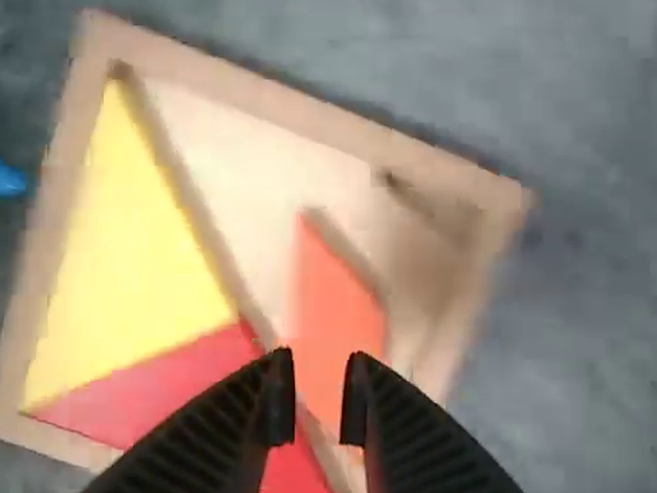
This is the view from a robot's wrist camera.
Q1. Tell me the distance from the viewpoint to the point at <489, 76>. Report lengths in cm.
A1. 16.4 centimetres

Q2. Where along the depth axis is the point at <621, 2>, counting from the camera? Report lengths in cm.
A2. 16.2 centimetres

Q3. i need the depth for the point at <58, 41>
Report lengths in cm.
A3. 16.4 centimetres

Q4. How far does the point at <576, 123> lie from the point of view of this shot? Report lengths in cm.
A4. 16.6 centimetres

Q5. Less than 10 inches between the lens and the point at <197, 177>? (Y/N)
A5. Y

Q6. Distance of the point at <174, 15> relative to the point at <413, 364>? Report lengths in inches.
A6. 4.5 inches

